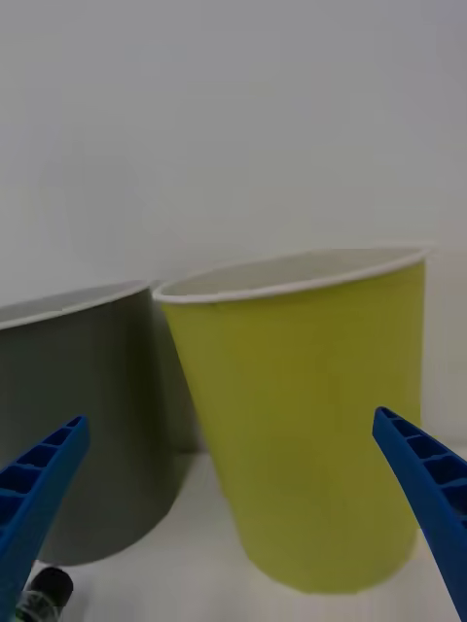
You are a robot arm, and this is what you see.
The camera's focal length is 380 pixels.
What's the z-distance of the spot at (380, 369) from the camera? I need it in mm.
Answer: 225 mm
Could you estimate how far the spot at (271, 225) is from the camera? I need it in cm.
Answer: 37.7 cm
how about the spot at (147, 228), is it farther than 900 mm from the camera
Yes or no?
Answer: no
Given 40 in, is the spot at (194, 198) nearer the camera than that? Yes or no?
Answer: yes
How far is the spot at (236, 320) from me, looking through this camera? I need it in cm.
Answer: 21.4 cm
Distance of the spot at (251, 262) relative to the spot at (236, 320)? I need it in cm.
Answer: 17.6 cm
